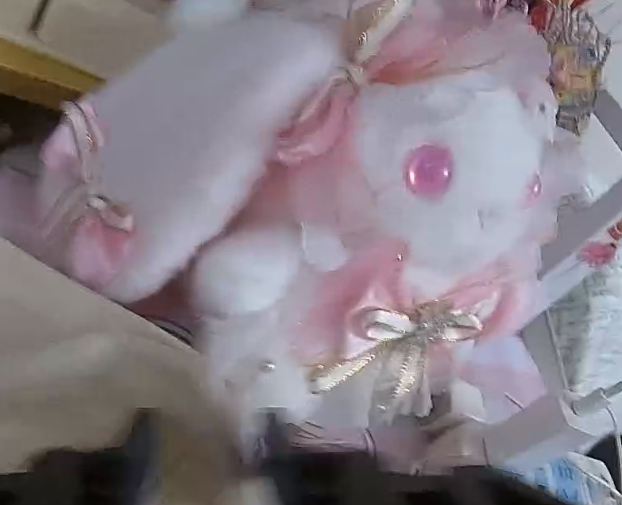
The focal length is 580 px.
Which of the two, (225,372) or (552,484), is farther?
(552,484)

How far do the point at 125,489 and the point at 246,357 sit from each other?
11.7 cm

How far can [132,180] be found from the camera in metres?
0.19

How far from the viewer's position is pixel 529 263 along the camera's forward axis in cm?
28.2

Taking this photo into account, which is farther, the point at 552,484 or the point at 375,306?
the point at 552,484

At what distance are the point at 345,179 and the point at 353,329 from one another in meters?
0.06

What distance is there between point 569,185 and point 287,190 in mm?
134

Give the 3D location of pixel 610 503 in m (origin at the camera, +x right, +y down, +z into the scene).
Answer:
(0.190, 0.147, 0.307)

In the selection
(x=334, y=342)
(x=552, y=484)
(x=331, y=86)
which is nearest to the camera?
(x=331, y=86)

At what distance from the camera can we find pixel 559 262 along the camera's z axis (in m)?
0.38

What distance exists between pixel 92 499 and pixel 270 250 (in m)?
0.13

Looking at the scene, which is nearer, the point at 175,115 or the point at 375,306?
the point at 175,115

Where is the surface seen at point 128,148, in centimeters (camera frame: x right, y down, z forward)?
(-6.2, -3.6, 19.4)

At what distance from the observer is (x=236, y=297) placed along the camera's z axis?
198 mm

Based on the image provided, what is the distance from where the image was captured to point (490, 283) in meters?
0.26

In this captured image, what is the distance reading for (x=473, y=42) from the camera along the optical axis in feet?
0.64

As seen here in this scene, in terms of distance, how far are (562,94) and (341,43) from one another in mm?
204

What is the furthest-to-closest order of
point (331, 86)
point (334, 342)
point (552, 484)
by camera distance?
1. point (552, 484)
2. point (334, 342)
3. point (331, 86)

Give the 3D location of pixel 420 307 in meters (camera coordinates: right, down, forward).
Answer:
(0.043, 0.021, 0.229)

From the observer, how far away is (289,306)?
20.4 cm

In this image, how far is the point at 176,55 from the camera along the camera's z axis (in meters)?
0.20

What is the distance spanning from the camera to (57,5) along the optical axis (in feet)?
0.75

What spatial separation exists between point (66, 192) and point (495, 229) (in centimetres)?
16.4
